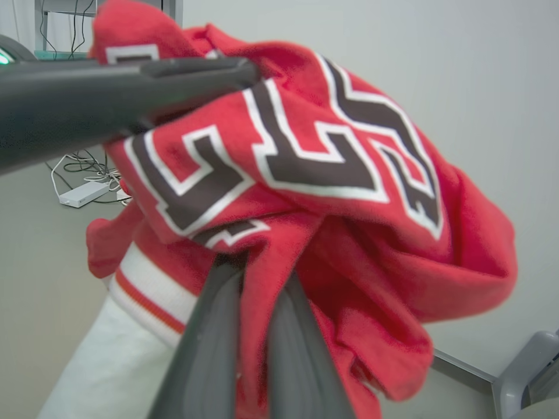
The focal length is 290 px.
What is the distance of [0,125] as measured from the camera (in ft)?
0.190

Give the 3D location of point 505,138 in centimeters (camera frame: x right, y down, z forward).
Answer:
(38.3, -12.1, 50.4)

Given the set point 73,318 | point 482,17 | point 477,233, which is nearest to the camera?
point 477,233

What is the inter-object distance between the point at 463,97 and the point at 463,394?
68.2 cm

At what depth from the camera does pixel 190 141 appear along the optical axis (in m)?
0.072

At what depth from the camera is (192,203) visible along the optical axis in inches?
2.93

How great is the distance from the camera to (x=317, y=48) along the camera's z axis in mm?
586

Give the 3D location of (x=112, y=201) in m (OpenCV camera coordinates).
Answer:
(-0.721, -0.035, 1.165)

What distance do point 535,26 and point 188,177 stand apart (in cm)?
61.0

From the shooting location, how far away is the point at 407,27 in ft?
1.675

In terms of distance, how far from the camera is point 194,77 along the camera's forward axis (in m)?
0.075

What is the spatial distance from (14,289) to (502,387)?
48.03 inches

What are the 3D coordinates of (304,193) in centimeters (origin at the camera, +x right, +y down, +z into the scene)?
(0.6, -0.4, 7.1)

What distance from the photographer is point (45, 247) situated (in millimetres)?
858

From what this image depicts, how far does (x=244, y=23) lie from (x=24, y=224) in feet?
3.349

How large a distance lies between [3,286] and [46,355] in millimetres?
297

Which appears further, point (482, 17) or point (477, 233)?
point (482, 17)

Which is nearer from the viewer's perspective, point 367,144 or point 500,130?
point 367,144

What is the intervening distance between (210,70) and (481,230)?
91 millimetres

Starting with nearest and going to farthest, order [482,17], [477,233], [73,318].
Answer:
[477,233] < [482,17] < [73,318]

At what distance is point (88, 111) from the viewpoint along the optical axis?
66 millimetres

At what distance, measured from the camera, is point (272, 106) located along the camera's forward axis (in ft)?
0.253
